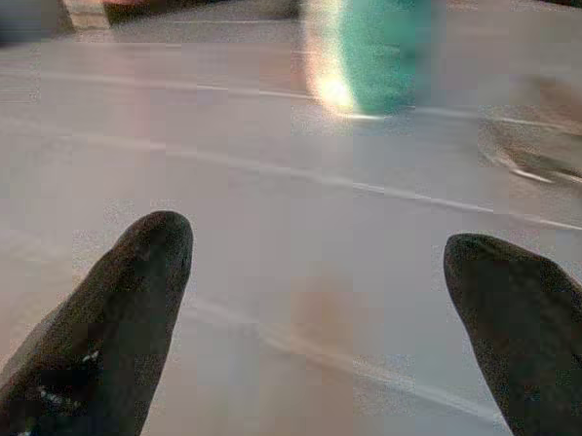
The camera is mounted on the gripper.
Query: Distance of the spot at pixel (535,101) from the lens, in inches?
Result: 11.5in.
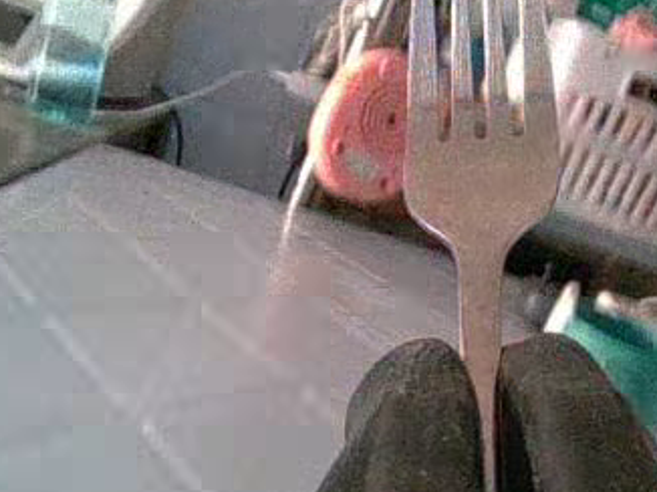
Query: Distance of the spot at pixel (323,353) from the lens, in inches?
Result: 20.2in.
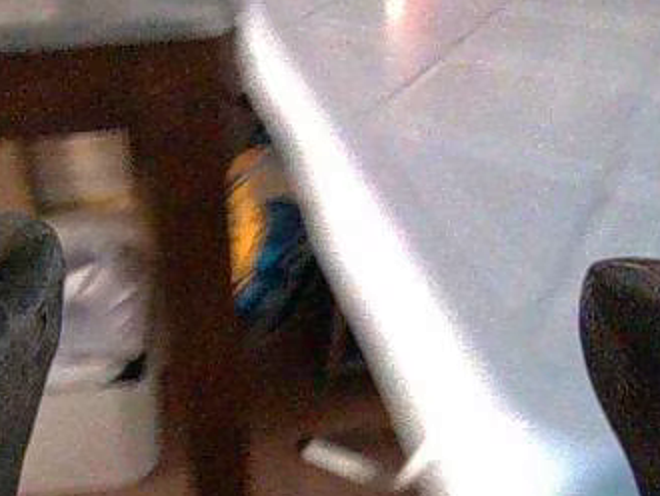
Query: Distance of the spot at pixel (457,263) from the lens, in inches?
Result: 10.1in.
